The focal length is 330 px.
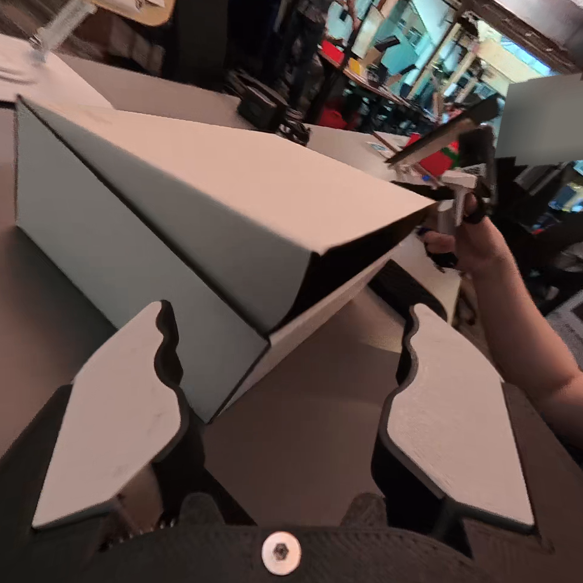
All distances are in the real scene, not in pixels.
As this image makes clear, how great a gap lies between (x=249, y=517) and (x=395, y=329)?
0.35 meters

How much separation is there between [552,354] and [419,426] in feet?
1.78

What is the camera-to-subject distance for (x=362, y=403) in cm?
34.0

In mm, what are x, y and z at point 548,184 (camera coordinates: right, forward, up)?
(1423, 1901, 576)

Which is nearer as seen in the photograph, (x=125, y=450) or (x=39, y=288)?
(x=125, y=450)

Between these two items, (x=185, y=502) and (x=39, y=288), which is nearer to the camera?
(x=185, y=502)

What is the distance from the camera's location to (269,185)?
0.22m

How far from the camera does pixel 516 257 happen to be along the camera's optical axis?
2231 millimetres

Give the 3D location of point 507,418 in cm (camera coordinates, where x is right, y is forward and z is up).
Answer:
(4.9, 7.3, -3.0)

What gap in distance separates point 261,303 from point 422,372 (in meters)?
0.10

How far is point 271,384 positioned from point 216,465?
91mm

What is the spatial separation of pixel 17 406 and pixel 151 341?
157 mm

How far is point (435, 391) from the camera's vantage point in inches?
3.18

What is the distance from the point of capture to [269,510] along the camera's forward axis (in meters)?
0.22

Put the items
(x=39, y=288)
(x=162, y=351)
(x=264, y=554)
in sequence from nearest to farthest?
(x=264, y=554)
(x=162, y=351)
(x=39, y=288)

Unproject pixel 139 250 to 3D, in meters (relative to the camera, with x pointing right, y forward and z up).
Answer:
(-0.094, 0.211, 0.024)

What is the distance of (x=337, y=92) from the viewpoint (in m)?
4.51

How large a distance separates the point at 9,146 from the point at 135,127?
0.20 m

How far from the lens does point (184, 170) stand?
195 mm

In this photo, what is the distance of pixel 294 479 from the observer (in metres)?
0.24

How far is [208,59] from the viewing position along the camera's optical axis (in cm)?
136.1

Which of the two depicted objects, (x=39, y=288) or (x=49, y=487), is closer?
(x=49, y=487)

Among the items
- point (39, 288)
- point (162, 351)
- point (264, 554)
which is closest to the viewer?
point (264, 554)
